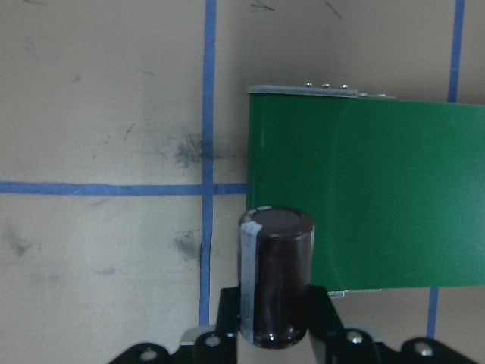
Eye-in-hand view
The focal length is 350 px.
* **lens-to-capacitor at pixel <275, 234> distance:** 0.127 metres
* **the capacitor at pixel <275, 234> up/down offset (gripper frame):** Up by 0.042 metres
